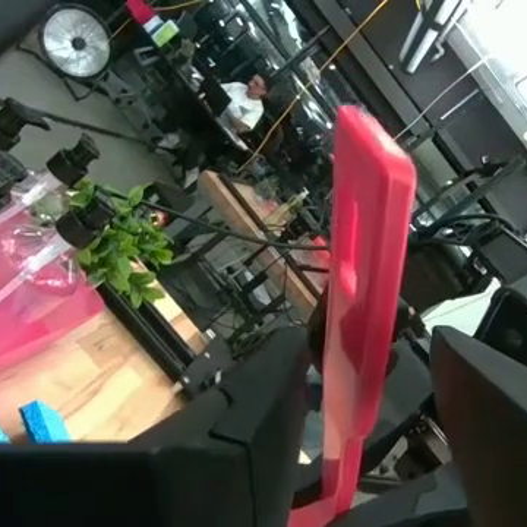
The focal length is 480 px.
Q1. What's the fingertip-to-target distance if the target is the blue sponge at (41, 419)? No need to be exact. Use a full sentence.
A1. Right now, the blue sponge at (41, 419) is 15 inches from the gripper tips.

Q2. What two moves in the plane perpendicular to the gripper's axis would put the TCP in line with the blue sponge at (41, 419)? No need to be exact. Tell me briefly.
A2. Move the gripper 10 inches left and 8 inches down.

